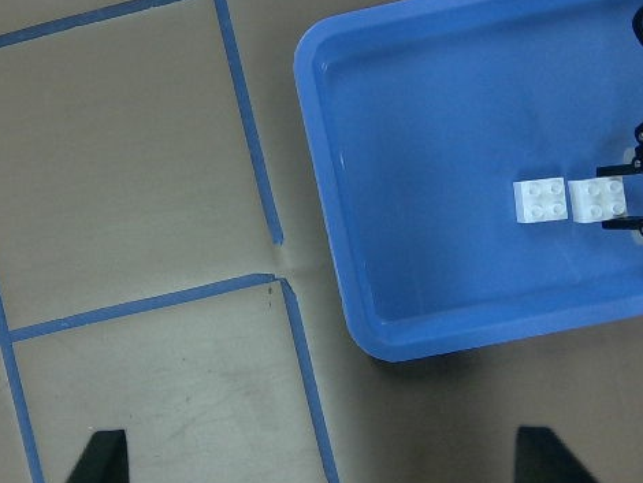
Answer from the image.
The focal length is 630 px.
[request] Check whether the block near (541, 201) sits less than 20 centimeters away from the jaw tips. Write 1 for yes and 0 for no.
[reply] 0
